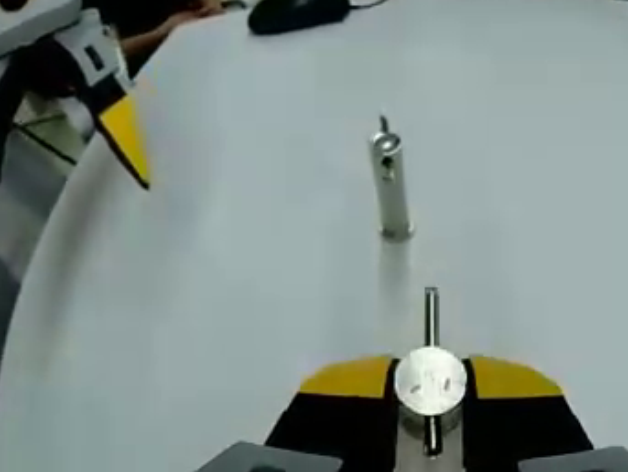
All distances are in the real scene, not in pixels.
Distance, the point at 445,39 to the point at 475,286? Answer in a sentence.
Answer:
In the real scene, the point at 445,39 and the point at 475,286 are separated by 24.0 centimeters, point to point.
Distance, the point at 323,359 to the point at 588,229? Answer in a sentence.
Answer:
In the real scene, the point at 323,359 and the point at 588,229 are separated by 15.3 centimeters, point to point.
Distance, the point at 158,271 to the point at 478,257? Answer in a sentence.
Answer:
In the real scene, the point at 158,271 and the point at 478,257 are separated by 18.3 centimeters, point to point.
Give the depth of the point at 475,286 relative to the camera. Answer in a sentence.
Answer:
The camera's distance to the point at 475,286 comes out to 17.3 centimeters.
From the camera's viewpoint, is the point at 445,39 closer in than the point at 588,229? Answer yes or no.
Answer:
No.
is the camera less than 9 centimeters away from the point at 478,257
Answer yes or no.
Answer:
No.
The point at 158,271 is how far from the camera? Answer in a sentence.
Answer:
By my estimate, the point at 158,271 is 22.5 centimeters from the camera.
